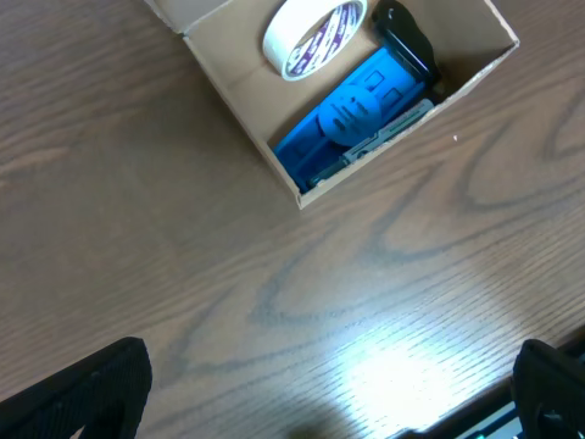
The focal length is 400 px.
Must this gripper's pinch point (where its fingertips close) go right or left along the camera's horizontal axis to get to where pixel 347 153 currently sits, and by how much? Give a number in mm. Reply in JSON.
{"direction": "right", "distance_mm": 38}

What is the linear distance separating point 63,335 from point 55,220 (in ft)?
0.337

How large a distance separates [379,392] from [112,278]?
25.8 cm

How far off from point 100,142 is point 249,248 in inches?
6.56

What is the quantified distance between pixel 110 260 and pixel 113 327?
0.059 metres

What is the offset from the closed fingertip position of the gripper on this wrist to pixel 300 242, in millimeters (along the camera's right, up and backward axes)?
(0, 14, -264)

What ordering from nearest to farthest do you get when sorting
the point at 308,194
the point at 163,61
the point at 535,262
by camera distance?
1. the point at 308,194
2. the point at 535,262
3. the point at 163,61

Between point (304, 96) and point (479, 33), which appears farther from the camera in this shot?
point (304, 96)

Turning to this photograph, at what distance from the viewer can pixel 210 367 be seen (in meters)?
0.355

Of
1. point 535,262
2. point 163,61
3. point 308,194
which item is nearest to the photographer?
point 308,194

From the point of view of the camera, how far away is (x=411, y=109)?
0.346m

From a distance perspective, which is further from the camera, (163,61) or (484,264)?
(163,61)

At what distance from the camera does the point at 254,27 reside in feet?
1.012

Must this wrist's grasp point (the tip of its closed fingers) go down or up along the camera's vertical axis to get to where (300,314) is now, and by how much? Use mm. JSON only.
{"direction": "down", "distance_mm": 50}

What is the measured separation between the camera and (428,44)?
345mm

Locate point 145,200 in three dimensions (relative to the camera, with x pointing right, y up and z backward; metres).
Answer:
(-0.131, 0.017, -0.370)

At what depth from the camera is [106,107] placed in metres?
0.378

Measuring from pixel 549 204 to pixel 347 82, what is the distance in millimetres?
219

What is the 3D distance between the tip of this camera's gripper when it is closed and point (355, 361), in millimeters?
274

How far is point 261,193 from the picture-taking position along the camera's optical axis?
0.364 meters

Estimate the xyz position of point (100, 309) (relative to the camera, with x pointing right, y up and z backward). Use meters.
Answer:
(-0.168, -0.079, -0.365)

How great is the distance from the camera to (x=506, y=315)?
0.344m

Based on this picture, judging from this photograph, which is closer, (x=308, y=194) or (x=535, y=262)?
(x=308, y=194)

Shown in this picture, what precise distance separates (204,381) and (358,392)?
0.449 feet

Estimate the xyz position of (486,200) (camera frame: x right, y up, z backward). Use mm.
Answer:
(181, 18, -352)

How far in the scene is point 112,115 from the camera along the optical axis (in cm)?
37.7

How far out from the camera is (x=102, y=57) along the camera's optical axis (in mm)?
381
